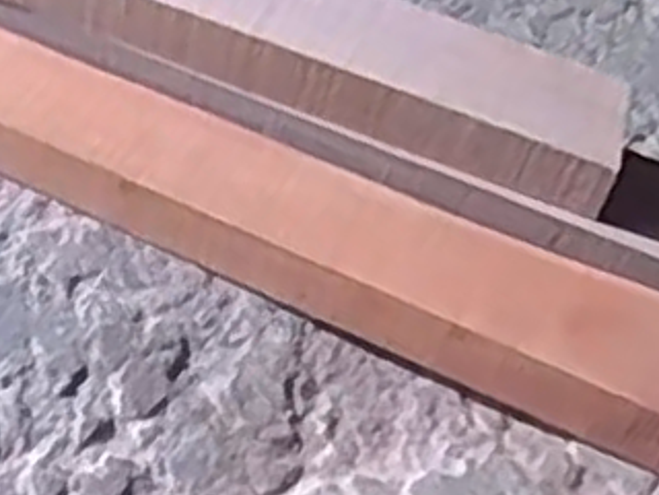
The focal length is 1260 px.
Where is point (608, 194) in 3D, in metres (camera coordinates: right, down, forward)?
(0.217, -0.043, 1.055)

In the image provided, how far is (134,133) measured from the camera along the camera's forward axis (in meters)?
1.042

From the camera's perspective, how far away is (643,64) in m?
1.360

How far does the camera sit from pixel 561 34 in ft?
4.551

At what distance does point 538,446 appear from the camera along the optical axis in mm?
1005

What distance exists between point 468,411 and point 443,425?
1.03 inches

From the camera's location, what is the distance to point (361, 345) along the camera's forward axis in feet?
3.360

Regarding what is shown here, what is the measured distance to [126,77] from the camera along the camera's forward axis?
1108 mm

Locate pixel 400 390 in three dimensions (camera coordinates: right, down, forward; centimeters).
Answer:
(5.2, 11.1, 101.8)

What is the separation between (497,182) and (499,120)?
5.3 centimetres

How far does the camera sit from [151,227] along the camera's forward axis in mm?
1022

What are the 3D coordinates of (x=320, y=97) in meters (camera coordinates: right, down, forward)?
(-0.009, -0.126, 1.072)

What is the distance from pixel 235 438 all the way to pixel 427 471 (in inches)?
5.66

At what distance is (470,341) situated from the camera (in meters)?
0.977

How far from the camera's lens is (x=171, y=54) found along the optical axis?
1.092 m
